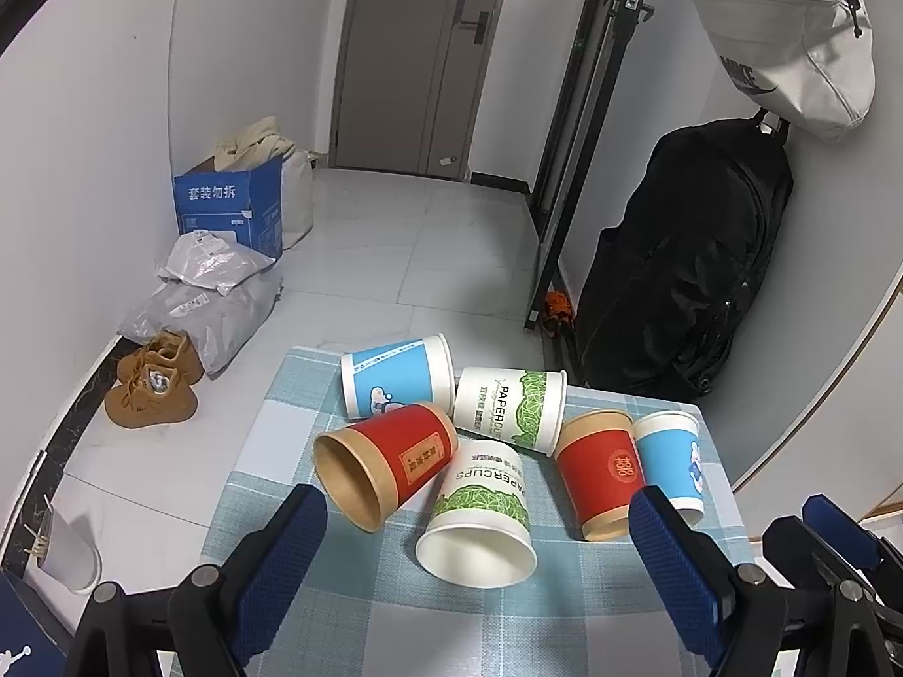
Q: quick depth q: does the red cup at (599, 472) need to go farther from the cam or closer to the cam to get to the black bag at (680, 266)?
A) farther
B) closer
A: A
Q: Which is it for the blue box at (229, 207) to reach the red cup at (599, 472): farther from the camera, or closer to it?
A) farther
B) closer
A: B
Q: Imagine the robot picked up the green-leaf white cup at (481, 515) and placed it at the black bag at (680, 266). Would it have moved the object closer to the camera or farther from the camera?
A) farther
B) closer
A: A
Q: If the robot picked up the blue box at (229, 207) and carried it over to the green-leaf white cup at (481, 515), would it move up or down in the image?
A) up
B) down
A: B
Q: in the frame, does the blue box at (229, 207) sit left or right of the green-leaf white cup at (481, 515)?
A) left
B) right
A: A
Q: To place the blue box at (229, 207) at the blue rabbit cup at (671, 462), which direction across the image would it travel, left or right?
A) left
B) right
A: B
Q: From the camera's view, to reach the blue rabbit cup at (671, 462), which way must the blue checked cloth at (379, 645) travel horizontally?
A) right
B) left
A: A
